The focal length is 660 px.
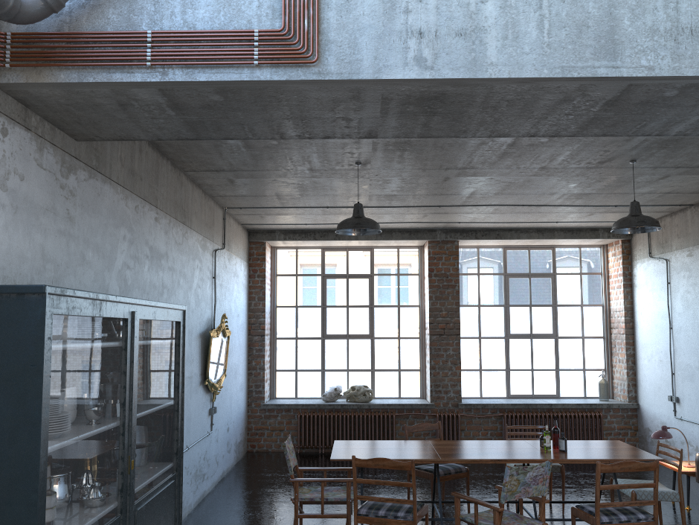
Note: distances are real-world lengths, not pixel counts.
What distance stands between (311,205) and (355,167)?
229 cm

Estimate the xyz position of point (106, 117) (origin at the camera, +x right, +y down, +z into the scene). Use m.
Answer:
(-1.52, -0.91, 4.13)

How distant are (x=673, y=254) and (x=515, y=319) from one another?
125 inches

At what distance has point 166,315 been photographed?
476 cm

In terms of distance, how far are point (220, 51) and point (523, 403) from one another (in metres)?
9.42

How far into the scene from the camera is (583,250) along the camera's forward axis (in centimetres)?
1256

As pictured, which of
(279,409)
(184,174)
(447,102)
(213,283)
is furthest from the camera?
(279,409)

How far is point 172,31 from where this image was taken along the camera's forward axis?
3.54m

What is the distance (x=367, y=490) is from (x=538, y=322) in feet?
17.6

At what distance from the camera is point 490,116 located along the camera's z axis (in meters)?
4.15

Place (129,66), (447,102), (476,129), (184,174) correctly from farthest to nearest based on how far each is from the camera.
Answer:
(184,174) > (476,129) > (447,102) > (129,66)

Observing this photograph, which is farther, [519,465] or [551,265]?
[551,265]

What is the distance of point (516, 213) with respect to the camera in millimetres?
10221

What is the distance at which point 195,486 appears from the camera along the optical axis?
7874 mm

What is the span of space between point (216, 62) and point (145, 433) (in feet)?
7.92

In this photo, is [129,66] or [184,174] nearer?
[129,66]

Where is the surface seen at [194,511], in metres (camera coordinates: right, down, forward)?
(-1.81, 2.91, 7.68)

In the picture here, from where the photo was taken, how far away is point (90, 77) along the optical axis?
3.55 m

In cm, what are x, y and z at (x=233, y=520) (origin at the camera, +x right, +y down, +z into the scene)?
(-128, 286, 728)

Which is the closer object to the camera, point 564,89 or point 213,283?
point 564,89

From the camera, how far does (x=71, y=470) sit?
3221 millimetres

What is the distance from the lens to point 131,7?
3.59 metres

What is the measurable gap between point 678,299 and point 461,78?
7972 millimetres
